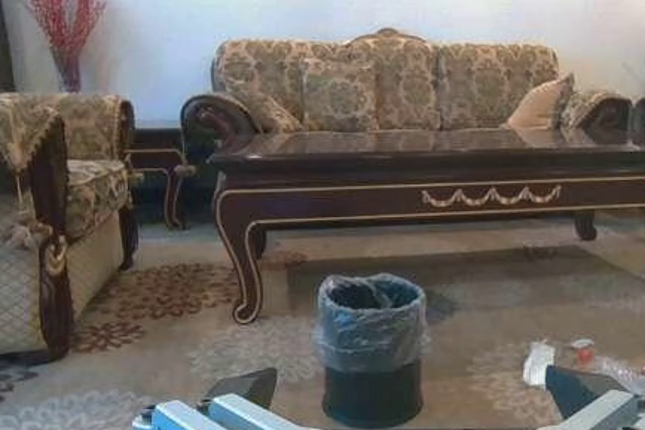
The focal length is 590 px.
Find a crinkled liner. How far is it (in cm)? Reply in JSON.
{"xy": [372, 317], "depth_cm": 117.3}
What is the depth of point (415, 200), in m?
1.80
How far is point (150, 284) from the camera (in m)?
2.14
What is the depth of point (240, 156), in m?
1.65
